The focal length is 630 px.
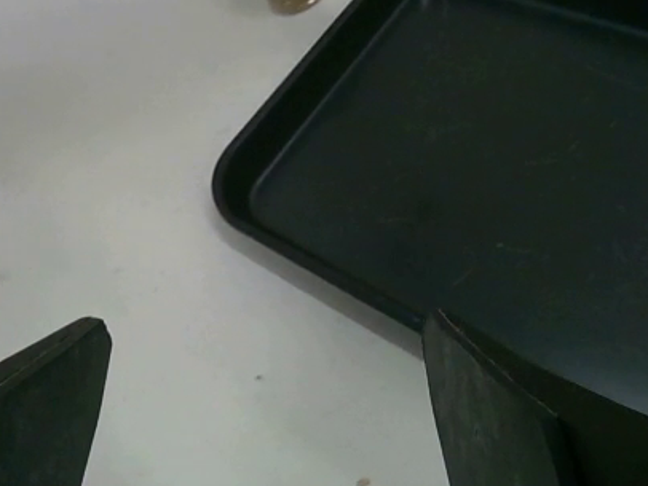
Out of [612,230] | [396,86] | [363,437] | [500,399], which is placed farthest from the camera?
[396,86]

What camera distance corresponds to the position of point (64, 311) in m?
0.35

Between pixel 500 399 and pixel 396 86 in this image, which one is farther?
pixel 396 86

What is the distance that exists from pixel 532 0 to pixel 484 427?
0.35 meters

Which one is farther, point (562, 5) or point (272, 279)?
point (562, 5)

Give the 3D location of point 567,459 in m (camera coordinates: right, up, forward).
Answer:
(0.029, -0.026, 0.075)

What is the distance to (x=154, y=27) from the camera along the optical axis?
0.46m

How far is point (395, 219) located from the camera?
0.34m

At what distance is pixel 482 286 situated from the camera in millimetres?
309

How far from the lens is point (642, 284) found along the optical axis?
0.967 feet

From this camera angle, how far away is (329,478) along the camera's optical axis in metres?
0.28

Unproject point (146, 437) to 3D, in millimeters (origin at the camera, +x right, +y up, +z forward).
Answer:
(-88, -96, 303)

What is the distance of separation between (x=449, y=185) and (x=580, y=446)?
274mm

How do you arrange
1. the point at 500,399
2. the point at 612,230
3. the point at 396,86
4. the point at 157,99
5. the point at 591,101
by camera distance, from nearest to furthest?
the point at 500,399, the point at 612,230, the point at 591,101, the point at 396,86, the point at 157,99

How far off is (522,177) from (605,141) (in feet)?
0.16

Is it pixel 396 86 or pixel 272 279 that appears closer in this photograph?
pixel 272 279

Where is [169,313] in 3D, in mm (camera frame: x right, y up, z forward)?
(-83, -38, 335)

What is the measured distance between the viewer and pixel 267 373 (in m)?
0.31

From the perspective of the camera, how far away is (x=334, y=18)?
16.60 inches

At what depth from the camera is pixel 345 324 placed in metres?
0.31

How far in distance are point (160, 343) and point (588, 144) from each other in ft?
0.81

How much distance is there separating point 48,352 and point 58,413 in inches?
0.45

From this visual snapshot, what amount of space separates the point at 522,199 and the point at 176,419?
0.678 ft
